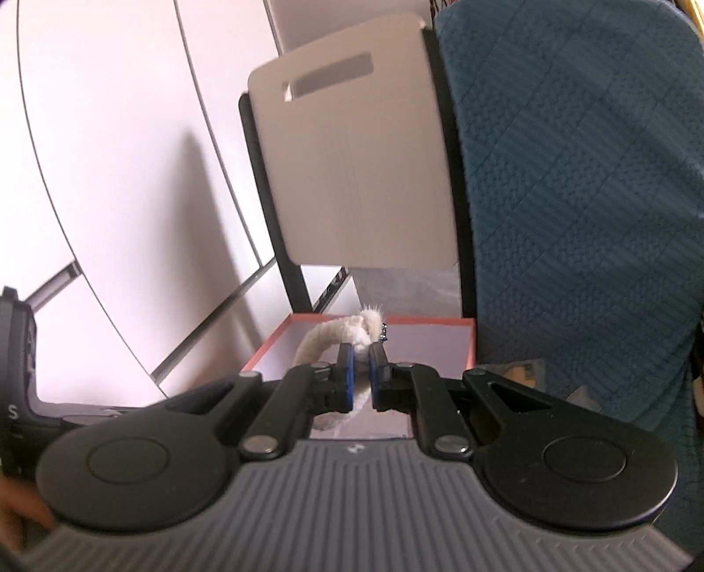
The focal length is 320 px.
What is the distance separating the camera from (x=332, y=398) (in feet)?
0.304

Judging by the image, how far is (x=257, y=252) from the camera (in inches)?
28.98

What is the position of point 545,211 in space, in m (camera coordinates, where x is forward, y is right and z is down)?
(0.318, 0.213, -0.071)

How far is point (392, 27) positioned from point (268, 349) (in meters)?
0.504

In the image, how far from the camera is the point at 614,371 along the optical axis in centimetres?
33.8

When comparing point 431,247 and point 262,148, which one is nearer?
point 431,247

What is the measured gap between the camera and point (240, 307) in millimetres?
688

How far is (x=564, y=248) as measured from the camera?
0.326 metres

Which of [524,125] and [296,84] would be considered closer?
[524,125]

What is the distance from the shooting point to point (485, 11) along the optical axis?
0.815 feet

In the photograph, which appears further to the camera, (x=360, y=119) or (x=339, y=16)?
(x=339, y=16)

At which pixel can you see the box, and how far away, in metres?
(429, 345), 0.465 metres

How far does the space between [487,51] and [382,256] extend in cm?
31.8

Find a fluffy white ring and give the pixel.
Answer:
[332, 339]

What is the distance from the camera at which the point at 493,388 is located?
0.081m

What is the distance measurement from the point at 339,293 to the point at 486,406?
3.313 ft

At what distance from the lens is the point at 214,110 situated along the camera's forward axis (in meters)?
0.587

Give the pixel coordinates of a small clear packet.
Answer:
[528,368]

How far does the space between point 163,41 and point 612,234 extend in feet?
2.664

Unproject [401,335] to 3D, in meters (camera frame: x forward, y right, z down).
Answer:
(0.478, 0.066, 0.092)
